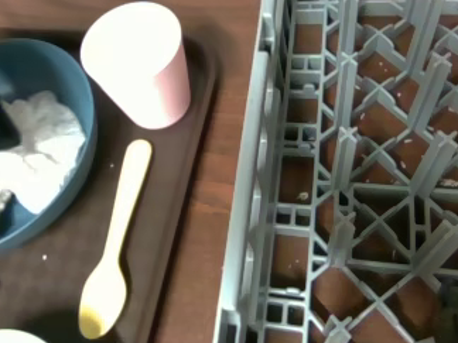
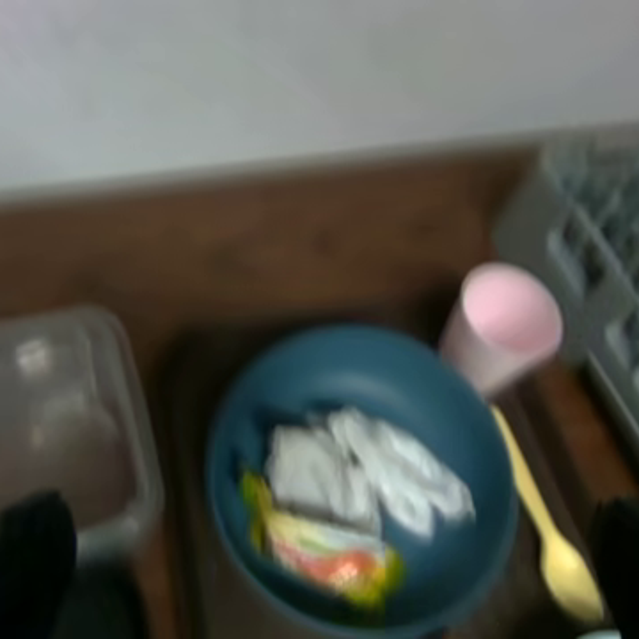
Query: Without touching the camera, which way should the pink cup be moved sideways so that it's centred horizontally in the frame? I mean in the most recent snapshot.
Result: left
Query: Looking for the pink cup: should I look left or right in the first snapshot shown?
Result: left
